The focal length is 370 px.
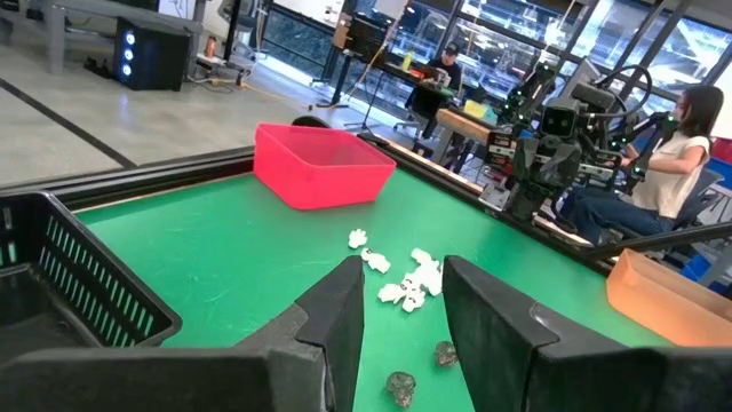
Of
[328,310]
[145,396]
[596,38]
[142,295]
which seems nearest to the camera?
[145,396]

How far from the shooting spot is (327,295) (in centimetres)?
7.8

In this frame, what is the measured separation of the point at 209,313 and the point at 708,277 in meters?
4.18

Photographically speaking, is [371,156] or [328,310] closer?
[328,310]

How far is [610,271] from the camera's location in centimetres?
68.3

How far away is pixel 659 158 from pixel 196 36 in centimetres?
312.0

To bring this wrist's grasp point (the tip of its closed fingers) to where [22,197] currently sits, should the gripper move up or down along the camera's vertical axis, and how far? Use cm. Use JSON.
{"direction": "up", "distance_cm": 2.6}

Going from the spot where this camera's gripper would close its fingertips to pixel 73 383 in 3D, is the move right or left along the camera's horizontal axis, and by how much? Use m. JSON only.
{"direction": "left", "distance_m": 0.039}

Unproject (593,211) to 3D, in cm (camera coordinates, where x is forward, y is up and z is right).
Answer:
(236.0, -1.6, 143.1)

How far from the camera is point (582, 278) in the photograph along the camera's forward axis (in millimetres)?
635

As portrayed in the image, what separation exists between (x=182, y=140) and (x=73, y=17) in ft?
3.20

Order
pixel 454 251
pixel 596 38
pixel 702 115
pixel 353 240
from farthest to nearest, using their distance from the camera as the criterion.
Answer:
pixel 596 38, pixel 702 115, pixel 454 251, pixel 353 240

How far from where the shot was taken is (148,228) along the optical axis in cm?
34.0

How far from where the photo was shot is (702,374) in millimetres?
34

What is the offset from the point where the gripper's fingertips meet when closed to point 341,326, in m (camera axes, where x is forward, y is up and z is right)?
(-0.040, -0.003, -0.015)

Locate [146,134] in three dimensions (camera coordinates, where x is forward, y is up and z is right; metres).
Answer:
(1.981, 0.398, -1.196)

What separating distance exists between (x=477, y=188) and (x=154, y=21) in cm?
251.7

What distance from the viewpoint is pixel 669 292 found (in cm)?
53.8

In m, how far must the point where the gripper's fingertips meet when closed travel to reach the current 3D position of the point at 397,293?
0.28

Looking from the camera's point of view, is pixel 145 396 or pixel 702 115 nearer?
pixel 145 396

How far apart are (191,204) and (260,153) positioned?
0.12 meters

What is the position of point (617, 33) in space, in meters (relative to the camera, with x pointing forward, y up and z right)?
(3.380, 1.609, 2.280)

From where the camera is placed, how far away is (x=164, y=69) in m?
2.43

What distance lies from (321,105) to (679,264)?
374.2 centimetres

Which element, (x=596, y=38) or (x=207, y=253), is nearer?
(x=207, y=253)

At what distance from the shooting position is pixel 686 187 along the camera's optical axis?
206.6 centimetres

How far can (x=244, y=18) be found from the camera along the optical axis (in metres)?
3.68
